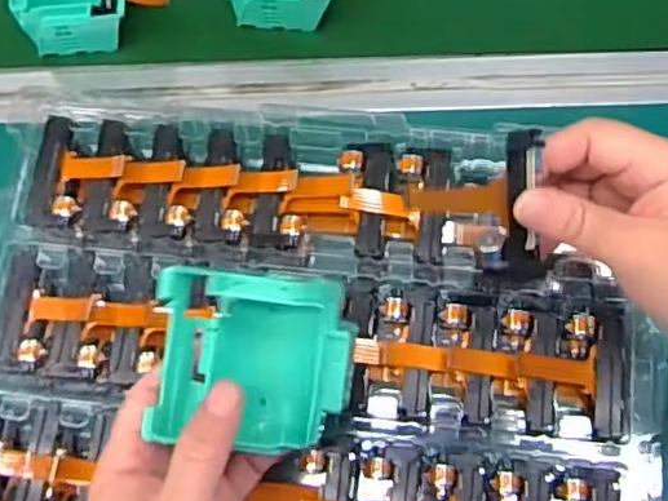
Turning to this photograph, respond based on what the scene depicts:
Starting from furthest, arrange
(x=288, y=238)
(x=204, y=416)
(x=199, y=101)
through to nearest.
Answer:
1. (x=199, y=101)
2. (x=288, y=238)
3. (x=204, y=416)

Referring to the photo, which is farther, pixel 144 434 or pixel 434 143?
pixel 434 143

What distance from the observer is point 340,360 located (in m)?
0.305

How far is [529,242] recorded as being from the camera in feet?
1.025

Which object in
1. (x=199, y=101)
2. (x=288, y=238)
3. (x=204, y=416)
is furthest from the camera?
(x=199, y=101)

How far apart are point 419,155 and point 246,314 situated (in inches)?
5.66

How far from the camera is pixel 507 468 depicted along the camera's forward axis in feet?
1.180

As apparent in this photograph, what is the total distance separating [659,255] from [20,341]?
33.0 cm

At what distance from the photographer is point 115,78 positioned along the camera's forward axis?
1.599 feet

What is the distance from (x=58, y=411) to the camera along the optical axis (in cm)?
39.7

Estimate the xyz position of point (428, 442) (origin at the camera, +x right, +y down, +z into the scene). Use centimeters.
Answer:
(4.9, 9.9, 36.8)

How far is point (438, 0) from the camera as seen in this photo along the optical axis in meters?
0.542

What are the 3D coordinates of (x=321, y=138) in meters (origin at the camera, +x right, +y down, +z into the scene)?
(-0.007, -0.065, 0.420)

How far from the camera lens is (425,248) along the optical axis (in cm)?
39.4

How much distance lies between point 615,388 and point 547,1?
0.316 meters

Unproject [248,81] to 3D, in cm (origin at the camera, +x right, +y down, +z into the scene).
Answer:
(-5.6, -11.3, 48.5)

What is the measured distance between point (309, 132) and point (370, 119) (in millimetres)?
36

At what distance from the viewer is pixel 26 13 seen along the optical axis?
48.2cm

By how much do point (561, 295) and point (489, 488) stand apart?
0.107m

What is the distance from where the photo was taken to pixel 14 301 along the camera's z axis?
1.372ft

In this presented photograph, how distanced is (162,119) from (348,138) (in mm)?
112

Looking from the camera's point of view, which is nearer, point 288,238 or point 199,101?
point 288,238
